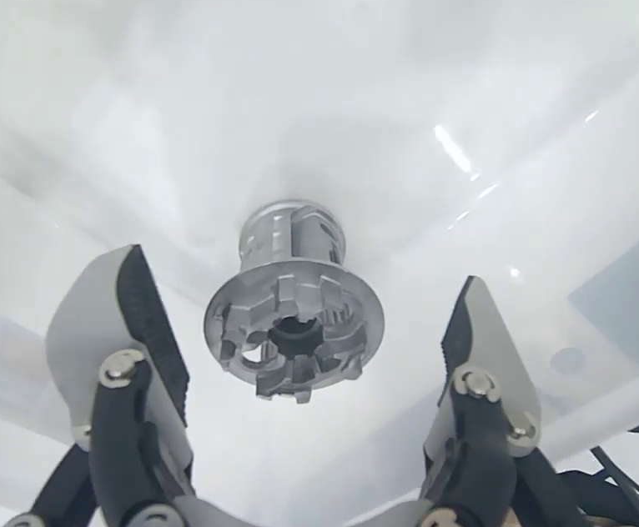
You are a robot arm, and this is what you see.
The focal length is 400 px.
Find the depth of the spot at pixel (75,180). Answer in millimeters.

Roughly 134 mm from the viewpoint.

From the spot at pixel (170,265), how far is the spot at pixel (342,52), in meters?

Close to 0.100 m.

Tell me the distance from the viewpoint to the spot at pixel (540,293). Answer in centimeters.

Approximately 19.1 cm.

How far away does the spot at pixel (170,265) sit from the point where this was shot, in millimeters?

That's 158 mm.

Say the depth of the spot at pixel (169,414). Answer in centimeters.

About 8.3 cm.

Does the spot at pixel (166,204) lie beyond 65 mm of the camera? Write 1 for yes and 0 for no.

1

